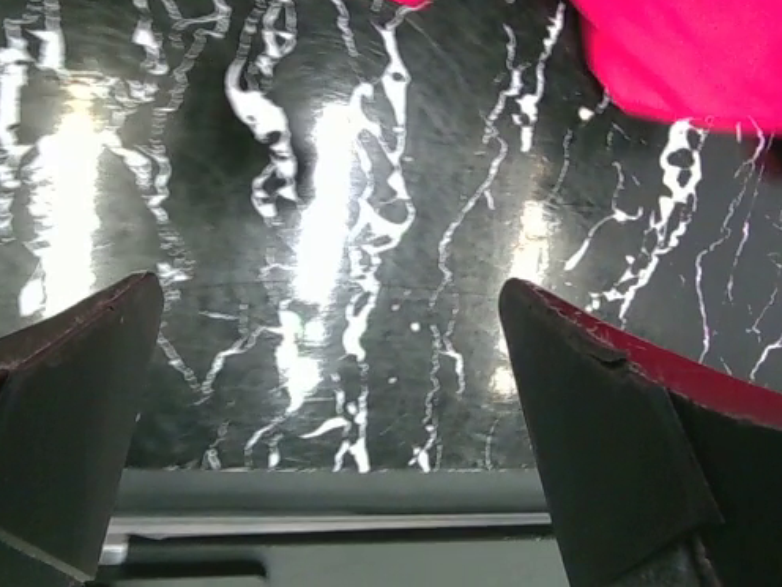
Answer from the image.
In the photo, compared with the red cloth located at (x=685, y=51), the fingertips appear lower.
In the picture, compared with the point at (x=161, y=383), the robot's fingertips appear higher.
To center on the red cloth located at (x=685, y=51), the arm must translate right.
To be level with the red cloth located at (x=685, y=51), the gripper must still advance 0.165 metres.
